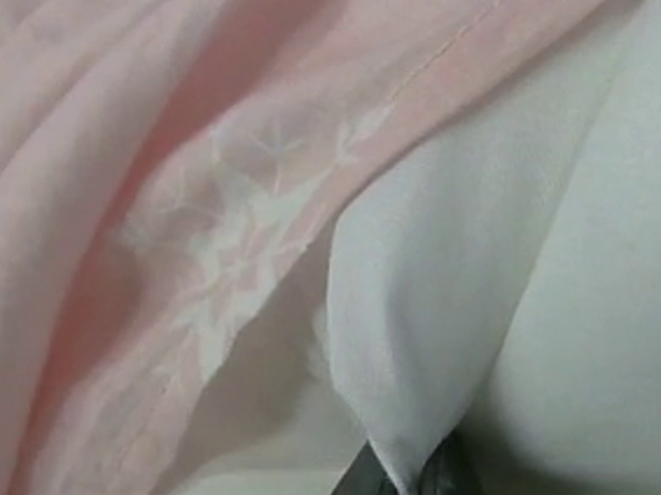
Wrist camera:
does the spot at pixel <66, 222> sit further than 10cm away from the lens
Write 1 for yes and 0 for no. 1
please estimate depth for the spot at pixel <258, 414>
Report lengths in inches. 6.1in
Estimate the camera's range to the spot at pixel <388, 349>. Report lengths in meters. 0.120m
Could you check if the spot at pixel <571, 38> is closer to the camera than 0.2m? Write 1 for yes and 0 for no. 1
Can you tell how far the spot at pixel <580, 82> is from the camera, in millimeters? 119mm
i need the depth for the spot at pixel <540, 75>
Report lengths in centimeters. 12.1cm
